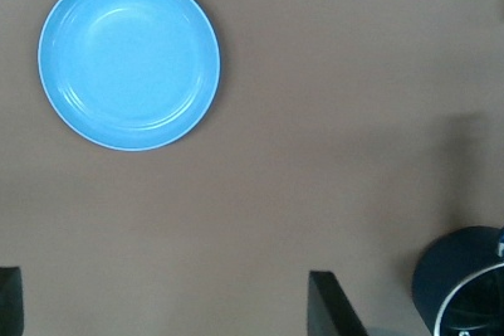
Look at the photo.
Q: How should I move — left/right, up/down — so the gripper aims at the blue plate at x=130, y=59? A rough figure will do. Don't use digits.
A: Left sixty-six millimetres / up sixty-five millimetres.
Q: How far does the hand need to go straight ahead to be even with the blue plate at x=130, y=59? A rough figure will do. Don't use digits.
A: Three hundred ninety-seven millimetres.
